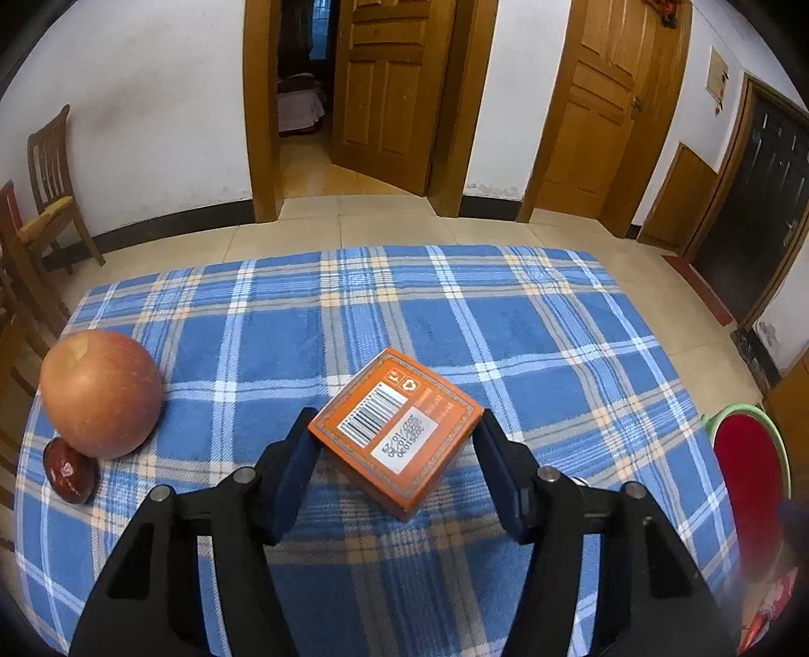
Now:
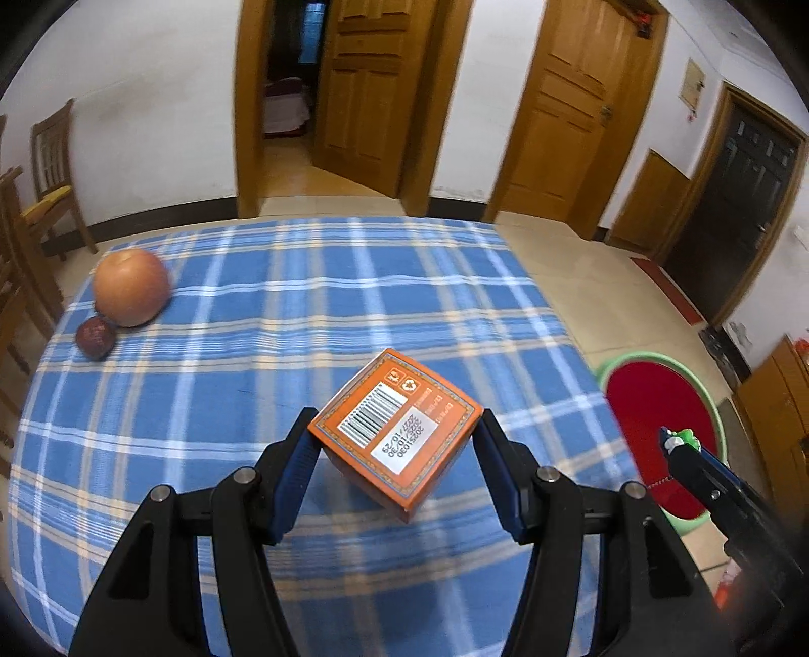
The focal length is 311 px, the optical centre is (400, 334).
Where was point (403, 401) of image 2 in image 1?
moved
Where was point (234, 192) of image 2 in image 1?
[248, 195]
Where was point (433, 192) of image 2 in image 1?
[465, 190]
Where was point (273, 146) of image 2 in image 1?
[288, 144]
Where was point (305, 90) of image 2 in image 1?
[318, 85]
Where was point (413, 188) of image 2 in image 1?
[444, 186]
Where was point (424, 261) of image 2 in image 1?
[546, 324]
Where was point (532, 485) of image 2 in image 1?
on the gripper
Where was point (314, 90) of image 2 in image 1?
[329, 85]
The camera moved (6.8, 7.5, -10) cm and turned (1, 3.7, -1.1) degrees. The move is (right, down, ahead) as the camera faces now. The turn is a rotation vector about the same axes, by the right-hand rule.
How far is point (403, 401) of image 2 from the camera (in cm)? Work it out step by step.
In image 1: it moved, so can't triangulate
Depth ≈ 10.2 cm
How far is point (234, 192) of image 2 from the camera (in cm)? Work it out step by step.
In image 1: (248, 195)
Lens distortion: too large to triangulate
Depth ≈ 125.3 cm
